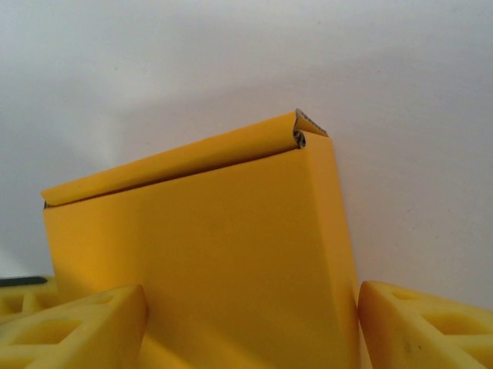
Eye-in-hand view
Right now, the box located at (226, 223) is 30 mm from the gripper tips.
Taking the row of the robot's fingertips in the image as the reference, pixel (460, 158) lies above it.
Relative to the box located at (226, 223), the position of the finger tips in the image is lower.
